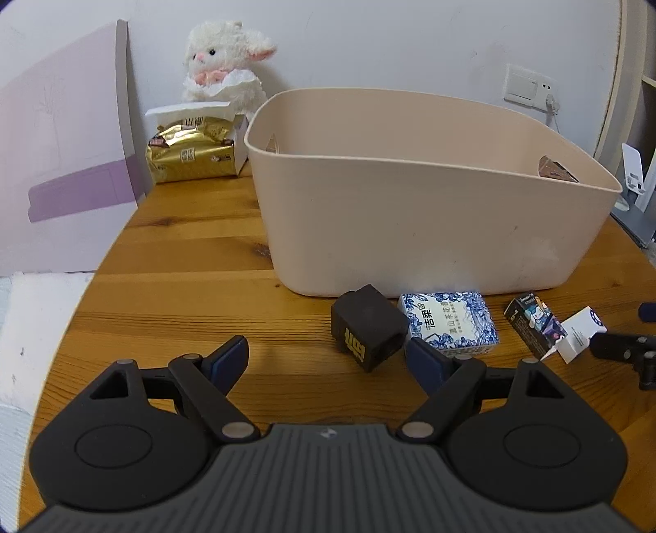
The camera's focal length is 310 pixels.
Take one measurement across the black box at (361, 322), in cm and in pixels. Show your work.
Real size ≈ 5.1 cm
Edge pixels: (337, 299), (395, 353)
Apparent size = sqrt((395 - 337)^2 + (353 - 299)^2) = 79 px
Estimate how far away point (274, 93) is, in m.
0.514
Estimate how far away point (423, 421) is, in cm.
6.3
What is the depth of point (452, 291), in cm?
21.0
